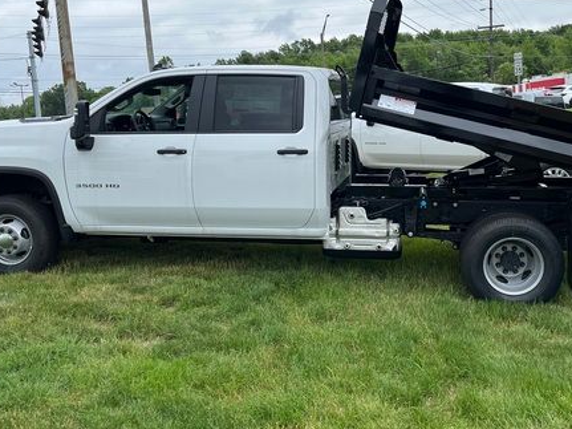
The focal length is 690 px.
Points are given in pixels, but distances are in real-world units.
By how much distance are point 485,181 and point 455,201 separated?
0.44 metres

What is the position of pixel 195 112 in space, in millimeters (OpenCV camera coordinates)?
(-795, -904, 6077)

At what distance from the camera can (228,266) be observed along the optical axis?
264 inches

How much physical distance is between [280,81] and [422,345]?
2.67 m

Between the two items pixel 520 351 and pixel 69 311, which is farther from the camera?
pixel 69 311

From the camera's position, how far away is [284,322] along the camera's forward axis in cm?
507

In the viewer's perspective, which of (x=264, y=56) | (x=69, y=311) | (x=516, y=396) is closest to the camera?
(x=516, y=396)

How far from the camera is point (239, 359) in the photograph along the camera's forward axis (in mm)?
4387

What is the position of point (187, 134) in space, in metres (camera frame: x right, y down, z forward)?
(-0.86, -0.70, 6.03)

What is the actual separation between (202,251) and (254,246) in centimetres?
56

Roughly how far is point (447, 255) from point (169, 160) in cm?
303

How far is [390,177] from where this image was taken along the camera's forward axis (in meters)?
6.07

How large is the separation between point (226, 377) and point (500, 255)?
2.58 meters

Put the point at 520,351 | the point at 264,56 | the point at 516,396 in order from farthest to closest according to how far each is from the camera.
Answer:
1. the point at 264,56
2. the point at 520,351
3. the point at 516,396

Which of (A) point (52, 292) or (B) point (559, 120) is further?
(A) point (52, 292)

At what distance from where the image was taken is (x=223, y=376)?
4155mm

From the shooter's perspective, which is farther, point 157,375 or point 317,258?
point 317,258

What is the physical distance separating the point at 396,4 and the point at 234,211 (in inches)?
89.3

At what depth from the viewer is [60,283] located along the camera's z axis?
6.18 meters

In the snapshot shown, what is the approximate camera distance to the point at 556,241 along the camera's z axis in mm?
5339

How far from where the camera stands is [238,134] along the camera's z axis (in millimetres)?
5927

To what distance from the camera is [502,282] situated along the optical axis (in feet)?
18.1

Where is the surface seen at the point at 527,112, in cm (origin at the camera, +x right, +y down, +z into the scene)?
(181, -76, 502)
